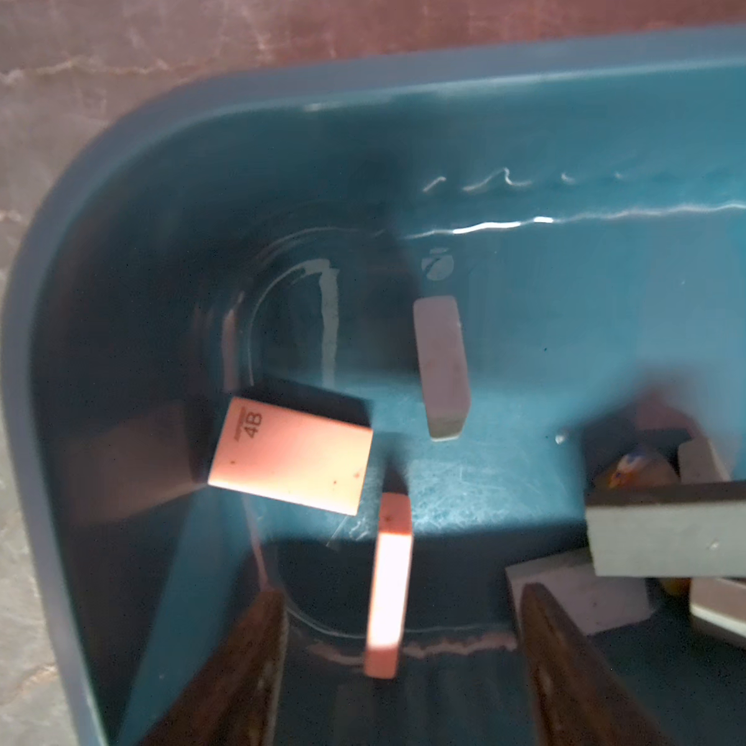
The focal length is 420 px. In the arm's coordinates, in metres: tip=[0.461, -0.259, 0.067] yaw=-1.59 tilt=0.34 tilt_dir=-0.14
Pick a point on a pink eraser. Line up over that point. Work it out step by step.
Pink eraser: pixel (392, 550)
Where the gripper would land: (399, 548)
Error right in the image ≈ -0.002 m
Error up in the image ≈ -0.001 m
Image right, in the arm's axes = (cos(yaw), sin(yaw)) = (cos(-1.59), sin(-1.59)) = (-0.019, -1.000)
Image up, in the arm's axes = (-sin(yaw), cos(yaw)) = (1.000, -0.019)
Move = error right * image right + error up * image up = -0.002 * (-0.019, -1.000) + (-0.001) * (1.000, -0.019) = (-0.001, 0.002) m
Goal = tip + move = (0.461, -0.259) + (-0.001, 0.002) = (0.460, -0.257) m
Length of the move = sqrt((-0.001)^2 + 0.002^2) = 0.002 m
Lined up before the move (within 0.02 m)? 0.002 < 0.02, so yes
